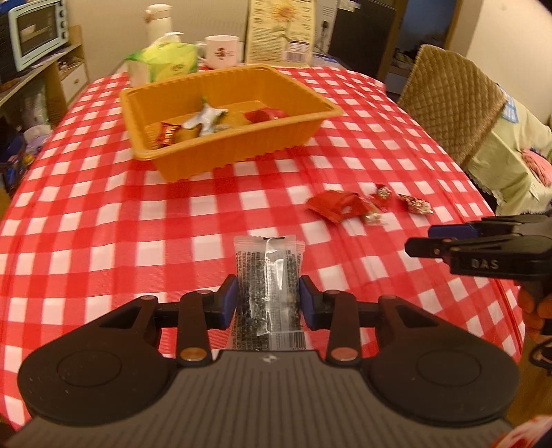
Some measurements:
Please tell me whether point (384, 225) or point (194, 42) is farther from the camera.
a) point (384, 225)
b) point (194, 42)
b
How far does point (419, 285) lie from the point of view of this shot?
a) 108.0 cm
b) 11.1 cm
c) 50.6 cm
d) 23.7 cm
d
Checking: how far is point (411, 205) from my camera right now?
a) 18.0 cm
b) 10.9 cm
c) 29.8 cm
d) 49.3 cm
c
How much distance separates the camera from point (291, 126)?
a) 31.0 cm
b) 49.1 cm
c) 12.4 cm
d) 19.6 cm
a
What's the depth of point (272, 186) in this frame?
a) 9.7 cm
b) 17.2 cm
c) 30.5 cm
c
